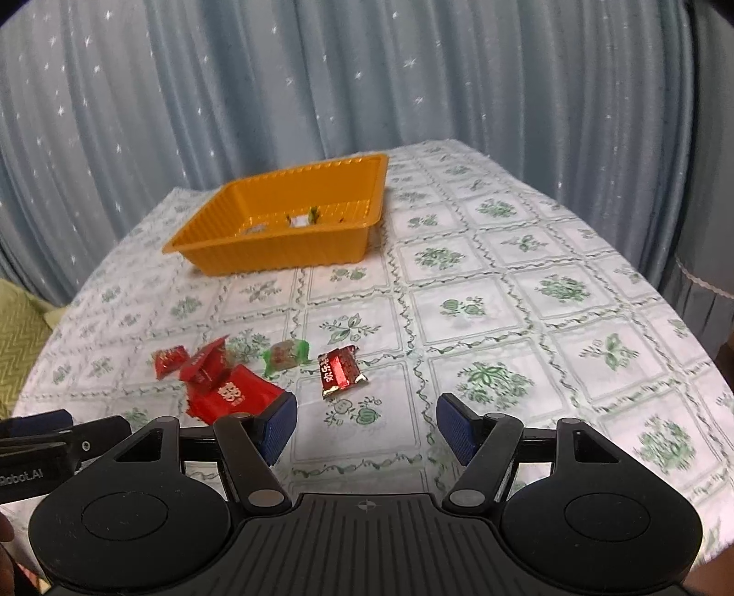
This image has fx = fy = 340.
what is distance of the orange plastic tray to the camera
Answer:
It's roughly 41.6 centimetres from the lens.
need width of the dark red packet
Answer:
2.8 centimetres, roughly.
Now find how far the single red candy at pixel (169, 360) is from the dark red packet at pixel (341, 370).
Answer:
The distance is about 17.4 centimetres.
Which object lies further away from the lens, the dark red packet or the green-wrapped candy at pixel (286, 355)?
Answer:
the green-wrapped candy
What depth would a depth sensor at the camera report for the single red candy at pixel (169, 360)?
Answer:
Around 28.7 centimetres.
Let's figure out how wide the green-wrapped candy at pixel (286, 355) is.
Answer:
Maybe 4.1 centimetres.
